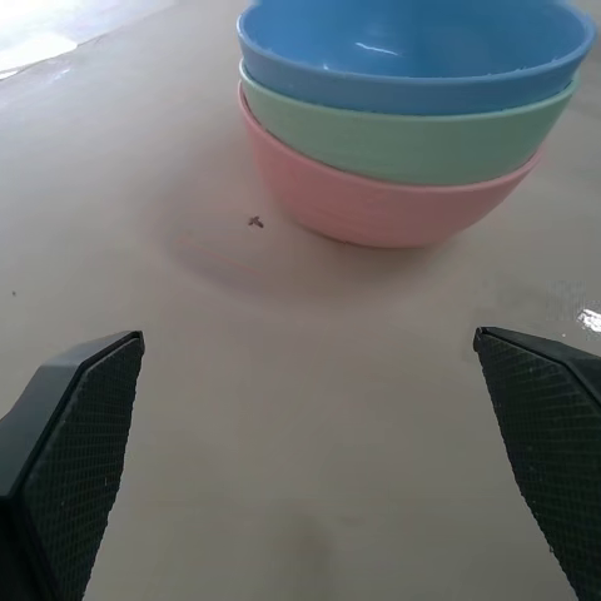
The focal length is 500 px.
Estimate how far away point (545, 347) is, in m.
0.082
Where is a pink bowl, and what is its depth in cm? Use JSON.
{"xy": [356, 209], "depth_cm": 18.5}
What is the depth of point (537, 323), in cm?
20.2
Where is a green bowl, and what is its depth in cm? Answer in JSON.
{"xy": [406, 149], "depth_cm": 15.9}
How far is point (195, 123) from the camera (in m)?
0.293
